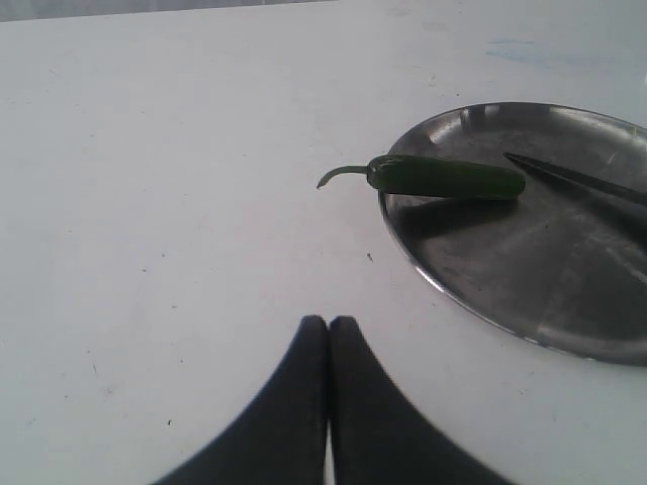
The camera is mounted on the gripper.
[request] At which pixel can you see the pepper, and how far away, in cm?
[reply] [445, 178], 32.3 cm
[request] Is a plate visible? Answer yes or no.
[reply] yes
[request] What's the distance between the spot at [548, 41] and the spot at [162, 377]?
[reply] 56.2 cm
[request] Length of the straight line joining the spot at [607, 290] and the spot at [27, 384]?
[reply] 30.4 cm
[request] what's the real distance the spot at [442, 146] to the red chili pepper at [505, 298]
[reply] red chili pepper not visible
